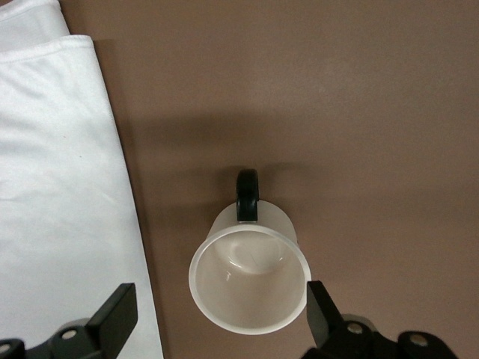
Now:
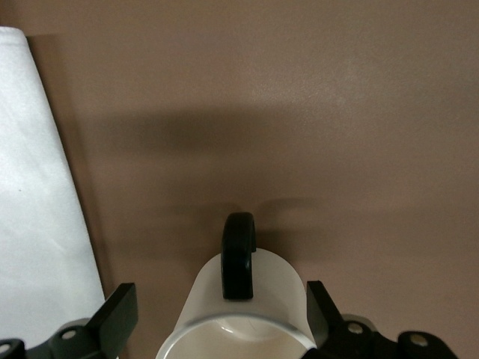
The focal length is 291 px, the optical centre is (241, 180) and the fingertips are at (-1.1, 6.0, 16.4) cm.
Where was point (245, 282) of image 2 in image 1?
[252, 209]
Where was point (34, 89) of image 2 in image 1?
[98, 79]
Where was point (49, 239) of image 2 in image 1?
[102, 194]
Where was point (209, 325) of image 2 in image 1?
[222, 261]
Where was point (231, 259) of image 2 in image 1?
[242, 197]
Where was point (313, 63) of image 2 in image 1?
[301, 61]
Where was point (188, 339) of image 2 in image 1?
[209, 260]
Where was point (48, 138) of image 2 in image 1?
[106, 115]
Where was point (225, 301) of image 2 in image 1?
[238, 222]
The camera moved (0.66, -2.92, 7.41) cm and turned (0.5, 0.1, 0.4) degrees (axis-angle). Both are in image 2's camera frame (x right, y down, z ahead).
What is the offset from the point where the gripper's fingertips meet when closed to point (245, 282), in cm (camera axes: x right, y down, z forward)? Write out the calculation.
In image 1: (252, 209)
Lens distortion: small
Corrected for the turn = (252, 209) rotated by (-0.5, -0.1, -0.4) degrees = (252, 211)
Disparity in y = 211 − 282 = -71 px
Pixels from centre = 211 − 180 = 31 px
Depth = (focal length × move down − pixels from centre × move ahead) ÷ disparity = (291 × (-2.92) − 31 × 7.41) ÷ (-71) = (-849.72 − 229.71) ÷ (-71) = -1079.43 ÷ (-71) = 15.2 cm
Right of the camera = (x − centre x) × depth ÷ focal length = (245 − 241) × 15.2 ÷ 291 = 0.2 cm
Down from the camera = (y − centre y) × depth ÷ focal length = (282 − 180) × 15.2 ÷ 291 = 5.3 cm
Offset = (right, down, depth) − fingertips = (0.2, 5.3, 15.2) − (-1.1, 6.0, 16.4) = (1.3, -0.7, -1.2) cm
Between the fingers? yes
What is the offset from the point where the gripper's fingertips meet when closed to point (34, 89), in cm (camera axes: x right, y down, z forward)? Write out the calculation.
In image 1: (98, 79)
Lens distortion: small
Corrected for the turn = (98, 79) rotated by (-0.5, -0.1, -0.4) degrees = (97, 83)
Disparity in x = 97 − 34 = 63 px
Pixels from centre = 97 − 241 = -144 px
Depth = (focal length × move right − pixels from centre × move ahead) ÷ disparity = (291 × 0.66 − (-144) × 7.41) ÷ 63 = (192.06 − (-1067.04)) ÷ 63 = 1259.1 ÷ 63 = 20.0 cm
Right of the camera ≈ -14.4 cm
Down from the camera ≈ -6.4 cm
Offset = (right, down, depth) − fingertips = (-14.4, -6.4, 20.0) − (-1.1, 6.0, 16.4) = (-13.3, -12.4, 3.6) cm
Between the fingers? no
